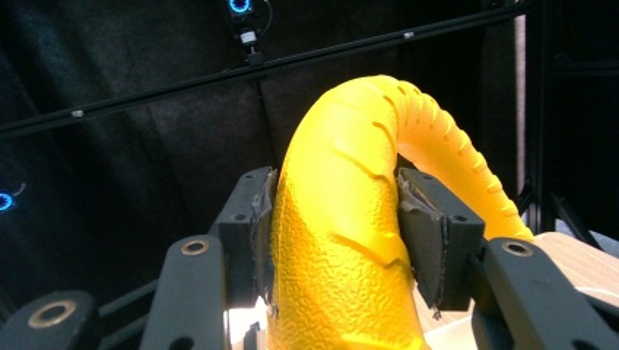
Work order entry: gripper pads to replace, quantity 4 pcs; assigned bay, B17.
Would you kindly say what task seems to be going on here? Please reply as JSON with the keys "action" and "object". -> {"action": "gripping", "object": "curved yellow tube-like item"}
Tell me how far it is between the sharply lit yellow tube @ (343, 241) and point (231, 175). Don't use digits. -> one hundred fourteen centimetres
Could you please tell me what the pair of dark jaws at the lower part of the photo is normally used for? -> They are normally used for gripping and holding objects.
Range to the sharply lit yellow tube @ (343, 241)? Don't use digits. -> eight centimetres
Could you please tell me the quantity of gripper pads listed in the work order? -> 4 pcs
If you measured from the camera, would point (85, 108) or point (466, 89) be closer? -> point (85, 108)
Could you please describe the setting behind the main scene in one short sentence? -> The background is a dark, black-walled area with a black frame and small glowing blue ring lights.
